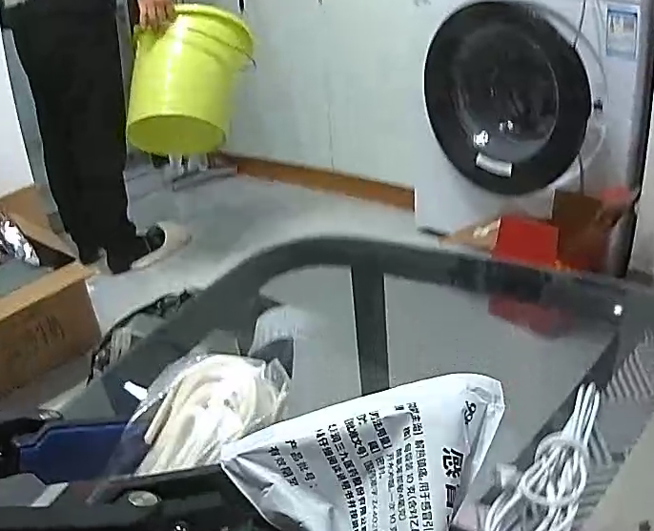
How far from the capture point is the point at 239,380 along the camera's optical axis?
0.532 feet

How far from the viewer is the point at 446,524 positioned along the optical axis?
0.360 feet

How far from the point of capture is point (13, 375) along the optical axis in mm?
1147

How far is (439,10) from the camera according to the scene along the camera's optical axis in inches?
51.81

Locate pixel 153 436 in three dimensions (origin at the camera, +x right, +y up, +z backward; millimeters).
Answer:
(-53, -49, -166)

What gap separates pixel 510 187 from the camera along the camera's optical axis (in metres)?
1.29

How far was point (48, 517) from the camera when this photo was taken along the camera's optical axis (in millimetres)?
100

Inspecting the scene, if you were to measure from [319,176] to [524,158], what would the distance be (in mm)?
906

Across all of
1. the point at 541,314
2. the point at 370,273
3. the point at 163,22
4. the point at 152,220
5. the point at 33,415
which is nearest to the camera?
the point at 33,415

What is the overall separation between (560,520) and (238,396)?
0.535ft

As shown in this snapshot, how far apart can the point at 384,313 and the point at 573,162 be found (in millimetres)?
789

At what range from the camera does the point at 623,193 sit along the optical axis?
113.3 centimetres

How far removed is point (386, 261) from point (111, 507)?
0.48 meters

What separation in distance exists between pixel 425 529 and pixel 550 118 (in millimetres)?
1245

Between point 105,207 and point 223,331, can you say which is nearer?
point 223,331

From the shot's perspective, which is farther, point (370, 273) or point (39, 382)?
point (39, 382)

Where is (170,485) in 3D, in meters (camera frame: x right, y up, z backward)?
(-0.038, -0.051, -0.130)

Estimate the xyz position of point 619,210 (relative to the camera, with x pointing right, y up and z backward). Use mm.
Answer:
(609, 145, -1139)

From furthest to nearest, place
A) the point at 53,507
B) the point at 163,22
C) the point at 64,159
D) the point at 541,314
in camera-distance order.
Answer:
the point at 64,159, the point at 163,22, the point at 541,314, the point at 53,507

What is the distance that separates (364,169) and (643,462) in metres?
1.29

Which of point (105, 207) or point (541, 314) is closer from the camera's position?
point (541, 314)

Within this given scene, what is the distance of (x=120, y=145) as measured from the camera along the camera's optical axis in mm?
1564

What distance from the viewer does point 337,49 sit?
1.73 m
